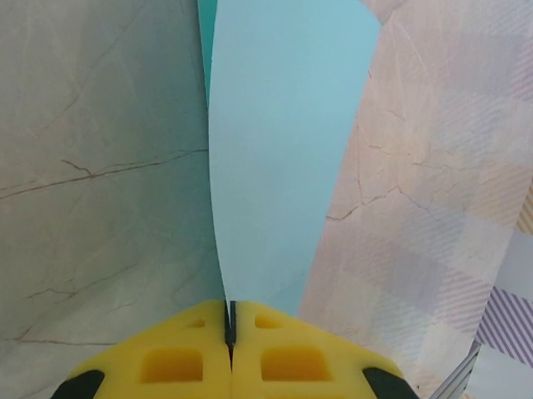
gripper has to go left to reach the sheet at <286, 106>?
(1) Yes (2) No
(2)
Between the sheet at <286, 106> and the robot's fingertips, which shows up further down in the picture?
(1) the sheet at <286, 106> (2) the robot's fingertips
(2)
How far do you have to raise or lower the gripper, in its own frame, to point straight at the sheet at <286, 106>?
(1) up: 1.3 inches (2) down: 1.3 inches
(1)
